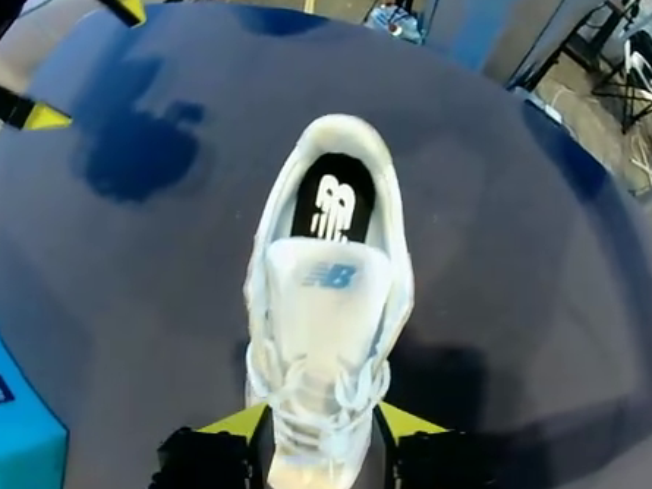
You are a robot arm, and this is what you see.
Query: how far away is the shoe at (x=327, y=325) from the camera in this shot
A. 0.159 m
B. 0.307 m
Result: A.
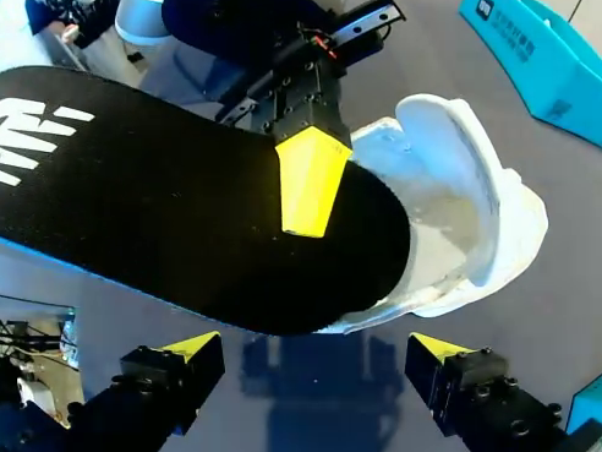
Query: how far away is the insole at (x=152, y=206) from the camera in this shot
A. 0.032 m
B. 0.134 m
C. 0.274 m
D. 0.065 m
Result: D.
